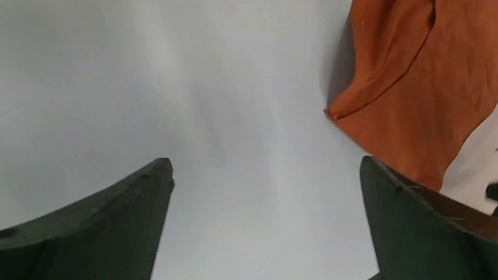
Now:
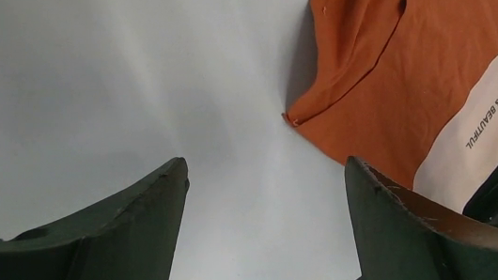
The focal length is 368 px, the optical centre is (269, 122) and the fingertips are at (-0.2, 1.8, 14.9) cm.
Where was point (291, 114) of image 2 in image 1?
[331, 110]
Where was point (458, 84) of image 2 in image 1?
[486, 92]
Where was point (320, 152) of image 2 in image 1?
[358, 146]
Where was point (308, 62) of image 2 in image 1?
[347, 66]
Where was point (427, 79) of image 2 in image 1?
[456, 86]
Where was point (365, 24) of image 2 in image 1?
[398, 35]
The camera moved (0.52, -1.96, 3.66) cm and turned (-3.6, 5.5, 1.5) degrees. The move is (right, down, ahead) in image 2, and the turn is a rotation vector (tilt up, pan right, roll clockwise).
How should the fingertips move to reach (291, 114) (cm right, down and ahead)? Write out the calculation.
In image 1: (331, 110)
Lens distortion: small
Corrected for the turn = (331, 110) rotated by (3.6, -5.5, -1.5) degrees = (295, 86)
Shift in y = 86 − 114 = -28 px
Pixels from centre = 86 − 122 = -36 px
Depth = (focal length × move down − pixels from centre × move ahead) / shift = (368 × (-1.96) − (-36) × 3.66) / (-28) = (-721.28 − (-131.76)) / (-28) = -589.52 / (-28) = 21.1 cm
Right of the camera = (x − centre x) × depth / focal length = (291 − 269) × 21.1 / 368 = 1.3 cm
Down from the camera = (y − centre y) × depth / focal length = (114 − 122) × 21.1 / 368 = -0.5 cm
From the fingertips = (right, down, depth) − fingertips = (1.3, -0.5, 21.1) − (-0.2, 1.8, 14.9) = (1.5, -2.3, 6.2) cm
Between the fingers? no
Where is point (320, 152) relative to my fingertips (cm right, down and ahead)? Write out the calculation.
In image 1: (358, 146)
Lens distortion: small
Corrected for the turn = (358, 146) rotated by (3.6, -5.5, -1.5) degrees = (321, 121)
Shift in y = 121 − 152 = -31 px
Pixels from centre = 121 − 122 = -1 px
Depth = (focal length × move down − pixels from centre × move ahead) / shift = (368 × (-1.96) − (-1) × 3.66) / (-31) = (-721.28 − (-3.66)) / (-31) = -717.62 / (-31) = 23.1 cm
Right of the camera = (x − centre x) × depth / focal length = (320 − 269) × 23.1 / 368 = 3.2 cm
Down from the camera = (y − centre y) × depth / focal length = (152 − 122) × 23.1 / 368 = 1.9 cm
From the fingertips = (right, down, depth) − fingertips = (3.2, 1.9, 23.1) − (-0.2, 1.8, 14.9) = (3.4, 0.1, 8.2) cm
Between the fingers? no
